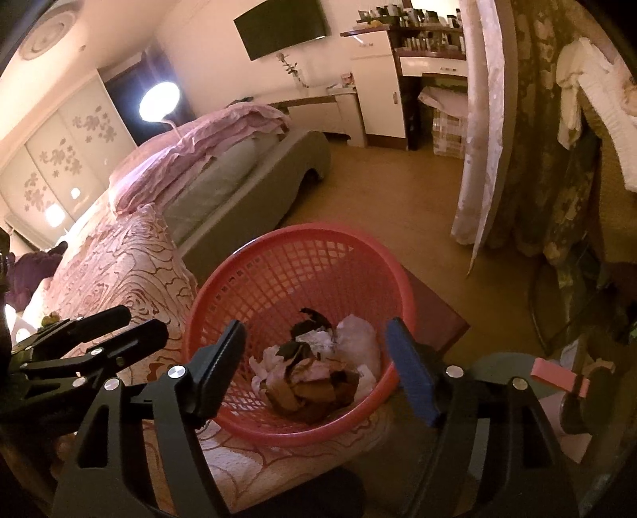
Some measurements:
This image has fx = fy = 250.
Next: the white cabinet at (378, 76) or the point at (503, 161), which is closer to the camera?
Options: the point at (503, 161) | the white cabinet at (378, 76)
the point at (503, 161)
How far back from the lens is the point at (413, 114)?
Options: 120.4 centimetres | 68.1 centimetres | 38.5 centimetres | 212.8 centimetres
120.4 centimetres
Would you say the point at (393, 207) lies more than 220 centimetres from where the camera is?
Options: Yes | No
No
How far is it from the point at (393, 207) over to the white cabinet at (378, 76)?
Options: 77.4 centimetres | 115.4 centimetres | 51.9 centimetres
77.4 centimetres
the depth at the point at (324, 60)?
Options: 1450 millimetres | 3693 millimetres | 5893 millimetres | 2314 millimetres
1450 millimetres
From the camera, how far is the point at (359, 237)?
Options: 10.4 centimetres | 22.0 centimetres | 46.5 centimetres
22.0 centimetres
